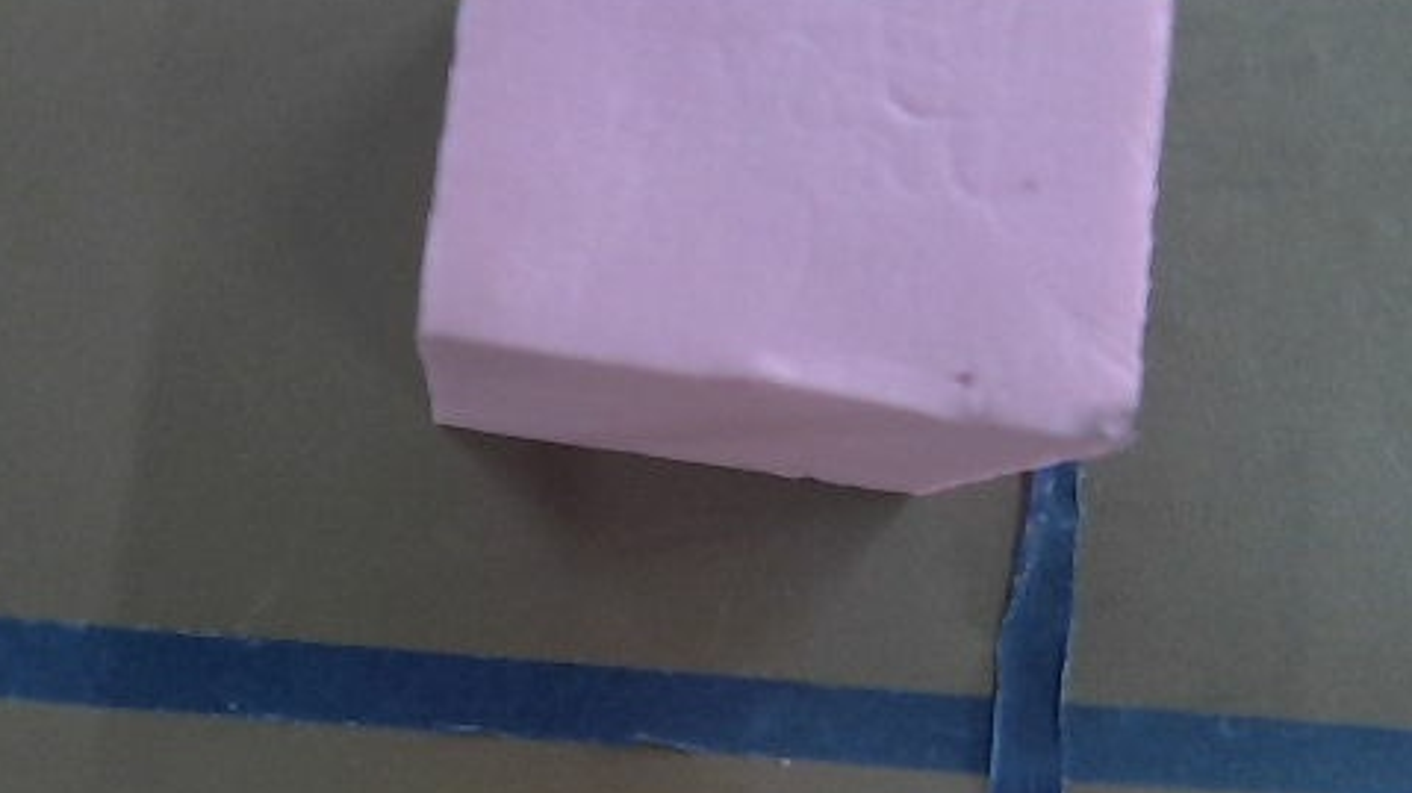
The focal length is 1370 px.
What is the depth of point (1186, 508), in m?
0.178
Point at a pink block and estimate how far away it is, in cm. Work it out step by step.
Position in the image: (803, 140)
Endpoints: (452, 83), (1157, 144)
Apparent size = √((1157 − 452)² + (144 − 83)²) = 708 px
Physical size ≈ 6.1 cm
Distance from the camera = focal length × physical size ÷ apparent size = 1370 × 6.1 ÷ 708 = 11.8 cm
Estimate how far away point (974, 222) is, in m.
0.117
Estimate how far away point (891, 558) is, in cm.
17.4
